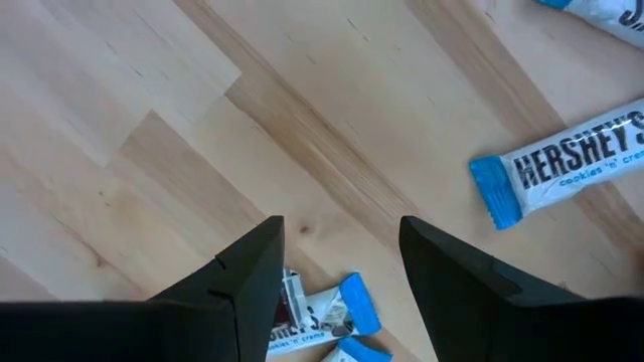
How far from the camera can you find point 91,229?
0.177 m

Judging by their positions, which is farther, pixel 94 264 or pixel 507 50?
pixel 94 264

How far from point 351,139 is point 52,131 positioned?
149 mm

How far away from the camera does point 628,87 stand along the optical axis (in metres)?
0.132

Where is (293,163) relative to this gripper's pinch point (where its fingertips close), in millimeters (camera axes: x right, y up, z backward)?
(-24, 26, -46)

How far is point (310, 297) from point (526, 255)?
4.29 inches

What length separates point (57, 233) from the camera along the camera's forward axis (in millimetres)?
179

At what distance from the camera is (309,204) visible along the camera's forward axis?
16.0cm

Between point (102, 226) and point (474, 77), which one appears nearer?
point (474, 77)

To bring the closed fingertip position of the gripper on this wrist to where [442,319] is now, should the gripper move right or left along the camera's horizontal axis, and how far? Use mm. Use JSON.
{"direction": "right", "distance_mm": 20}

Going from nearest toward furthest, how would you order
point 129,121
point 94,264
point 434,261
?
point 434,261, point 129,121, point 94,264

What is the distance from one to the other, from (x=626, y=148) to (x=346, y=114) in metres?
0.114

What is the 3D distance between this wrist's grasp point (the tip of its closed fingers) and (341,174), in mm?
50

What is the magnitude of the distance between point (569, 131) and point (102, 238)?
0.234m

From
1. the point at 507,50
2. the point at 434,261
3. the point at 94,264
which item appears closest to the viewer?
the point at 434,261

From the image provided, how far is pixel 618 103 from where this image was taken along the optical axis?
0.134 metres

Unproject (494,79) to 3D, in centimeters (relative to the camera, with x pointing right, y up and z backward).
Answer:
(7.3, 4.2, -13.6)

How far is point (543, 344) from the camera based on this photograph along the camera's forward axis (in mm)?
51

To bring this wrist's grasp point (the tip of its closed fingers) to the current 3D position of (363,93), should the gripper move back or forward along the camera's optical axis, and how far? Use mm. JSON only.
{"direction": "forward", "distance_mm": 33}

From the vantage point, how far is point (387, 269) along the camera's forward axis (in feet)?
0.549

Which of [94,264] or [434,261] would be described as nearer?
[434,261]

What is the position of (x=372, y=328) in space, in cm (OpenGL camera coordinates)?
(2.8, -8.0, -17.4)

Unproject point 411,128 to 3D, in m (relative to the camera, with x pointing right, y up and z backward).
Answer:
(0.040, 0.023, -0.145)

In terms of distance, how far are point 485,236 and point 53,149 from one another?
220 millimetres

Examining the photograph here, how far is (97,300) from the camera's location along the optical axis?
0.190 meters

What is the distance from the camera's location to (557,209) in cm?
14.9

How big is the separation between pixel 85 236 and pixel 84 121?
0.065 meters
